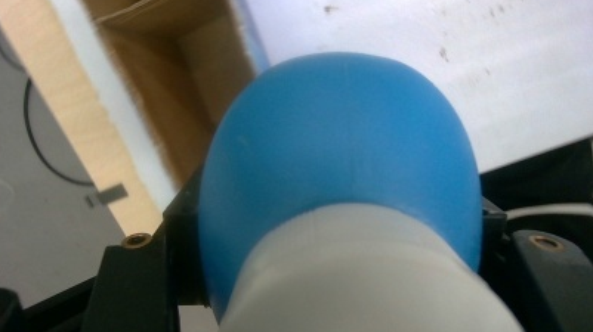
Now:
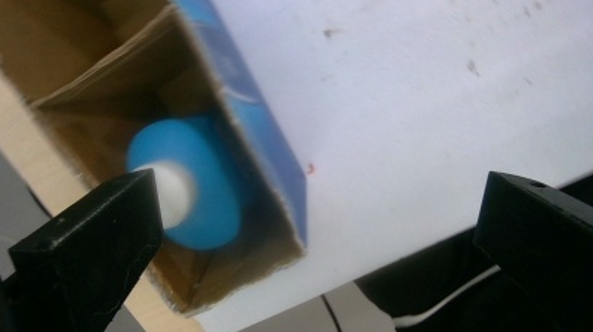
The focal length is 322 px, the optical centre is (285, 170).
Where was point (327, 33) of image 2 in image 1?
[327, 9]
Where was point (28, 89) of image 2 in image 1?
[95, 8]
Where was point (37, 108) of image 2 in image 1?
[100, 23]
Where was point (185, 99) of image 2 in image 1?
[201, 50]
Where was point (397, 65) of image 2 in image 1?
[381, 43]
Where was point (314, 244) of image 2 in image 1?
hidden
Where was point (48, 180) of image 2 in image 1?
[71, 109]
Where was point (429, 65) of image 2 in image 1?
[408, 47]
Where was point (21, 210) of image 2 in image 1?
[20, 156]
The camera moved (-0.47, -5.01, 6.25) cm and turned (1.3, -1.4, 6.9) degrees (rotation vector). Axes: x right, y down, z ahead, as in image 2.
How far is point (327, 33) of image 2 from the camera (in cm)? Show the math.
Same point in image 1: (327, 9)
Lens distortion: small
Corrected for the turn = (327, 9) rotated by (-1.3, 1.4, -6.9) degrees = (315, 13)
Shift in y = 13 - 33 = -20 px
Pixels from centre = 13 - 170 = -157 px
Depth = (focal length · move down - pixels from centre · move ahead) / shift = (322 · (-5.01) - (-157) · 6.25) / (-20) = (-1613.22 - (-981.25)) / (-20) = -631.97 / (-20) = 31.6 cm
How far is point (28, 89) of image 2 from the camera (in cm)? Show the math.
Same point in image 1: (95, 8)
Lens distortion: small
Corrected for the turn = (95, 8) rotated by (-1.3, 1.4, -6.9) degrees = (90, 42)
Shift in x = 90 - 28 = 62 px
Pixels from centre = 90 - 285 = -195 px
Depth = (focal length · move right - pixels from centre · move ahead) / shift = (322 · (-0.47) - (-195) · 6.25) / 62 = (-151.34 - (-1218.75)) / 62 = 1067.41 / 62 = 17.2 cm
